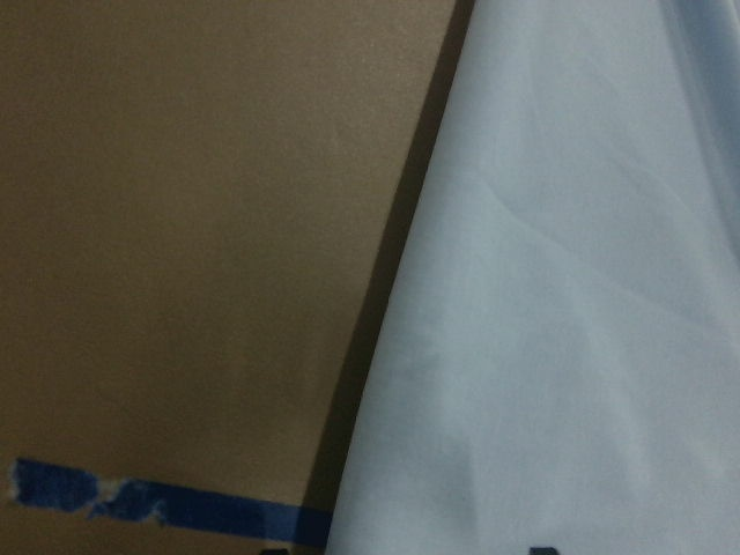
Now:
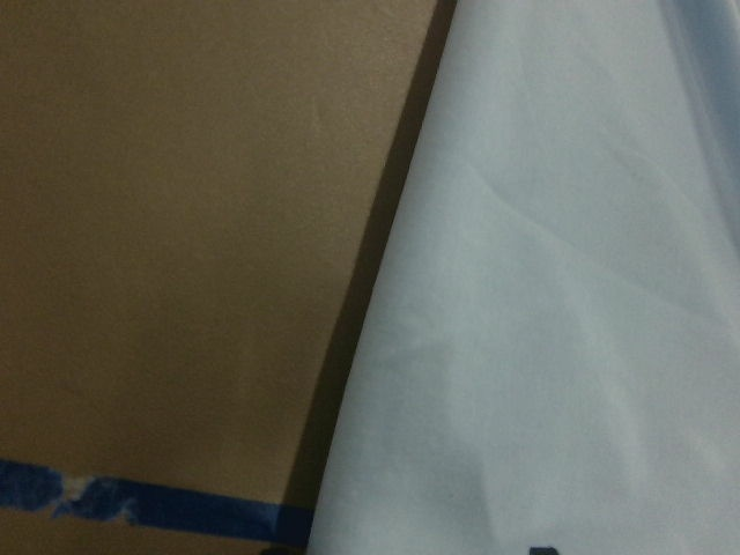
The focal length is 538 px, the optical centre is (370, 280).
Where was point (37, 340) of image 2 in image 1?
[73, 349]
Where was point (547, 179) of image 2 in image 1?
[555, 193]
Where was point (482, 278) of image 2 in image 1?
[493, 288]
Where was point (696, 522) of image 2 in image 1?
[697, 526]
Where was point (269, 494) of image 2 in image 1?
[290, 496]
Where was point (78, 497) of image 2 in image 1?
[112, 499]
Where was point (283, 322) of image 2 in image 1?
[304, 331]
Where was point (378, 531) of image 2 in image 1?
[393, 533]
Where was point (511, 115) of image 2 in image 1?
[521, 130]
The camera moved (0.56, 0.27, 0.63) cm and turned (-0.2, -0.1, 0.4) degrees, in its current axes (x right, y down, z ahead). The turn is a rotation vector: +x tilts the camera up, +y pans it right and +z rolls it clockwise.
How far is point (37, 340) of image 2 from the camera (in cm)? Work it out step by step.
In image 1: (73, 349)
Lens distortion: small
Without the rotation = (73, 349) rotated by (0.2, 0.1, -0.4) degrees = (75, 349)
Shift in x = 75 − 37 = 38 px
Pixels from centre = 75 − 370 = -295 px
Depth = (focal length × move right − pixels from centre × move ahead) ÷ shift = (538 × 0.56 − (-295) × 0.63) ÷ 38 = (301.28 − (-185.85)) ÷ 38 = 487.13 ÷ 38 = 12.8 cm
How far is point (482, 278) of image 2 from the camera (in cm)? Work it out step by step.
In image 1: (493, 288)
Lens distortion: small
Without the rotation = (493, 288) rotated by (0.2, 0.1, -0.4) degrees = (494, 285)
Shift in x = 494 − 482 = 12 px
Pixels from centre = 494 − 370 = 124 px
Depth = (focal length × move right − pixels from centre × move ahead) ÷ shift = (538 × 0.56 − 124 × 0.63) ÷ 12 = (301.28 − 78.12) ÷ 12 = 223.16 ÷ 12 = 18.6 cm
